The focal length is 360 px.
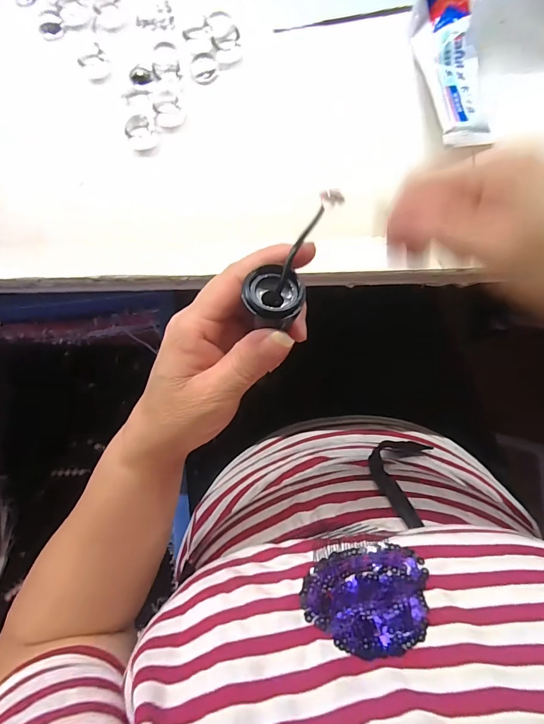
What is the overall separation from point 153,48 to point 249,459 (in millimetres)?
361

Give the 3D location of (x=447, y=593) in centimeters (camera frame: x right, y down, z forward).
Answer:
(9.5, 12.6, 19.6)

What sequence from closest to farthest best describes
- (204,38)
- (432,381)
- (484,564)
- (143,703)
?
(143,703), (484,564), (204,38), (432,381)

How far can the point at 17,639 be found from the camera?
0.242 metres

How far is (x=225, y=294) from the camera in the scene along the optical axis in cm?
17.3

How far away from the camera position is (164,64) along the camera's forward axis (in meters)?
0.259

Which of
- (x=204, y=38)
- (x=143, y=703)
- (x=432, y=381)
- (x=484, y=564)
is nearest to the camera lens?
(x=143, y=703)

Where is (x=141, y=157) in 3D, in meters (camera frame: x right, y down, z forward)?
(-0.097, -0.153, 0.268)

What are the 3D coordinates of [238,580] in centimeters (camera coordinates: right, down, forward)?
(-2.0, 13.2, 21.6)

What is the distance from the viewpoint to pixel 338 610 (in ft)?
0.658

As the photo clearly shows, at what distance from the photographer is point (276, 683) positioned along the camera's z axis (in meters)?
0.173

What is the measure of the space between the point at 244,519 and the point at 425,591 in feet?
0.480

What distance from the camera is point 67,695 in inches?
7.84

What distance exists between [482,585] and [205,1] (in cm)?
42.6

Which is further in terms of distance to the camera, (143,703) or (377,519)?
(377,519)

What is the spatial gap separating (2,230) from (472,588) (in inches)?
15.35

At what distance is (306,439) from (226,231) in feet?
0.721

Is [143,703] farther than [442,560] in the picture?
No

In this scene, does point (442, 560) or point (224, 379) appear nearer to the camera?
point (224, 379)

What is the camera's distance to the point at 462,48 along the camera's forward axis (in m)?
0.237

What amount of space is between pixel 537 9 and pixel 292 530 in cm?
40.7

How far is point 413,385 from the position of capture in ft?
1.877

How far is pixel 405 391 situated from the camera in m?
0.577
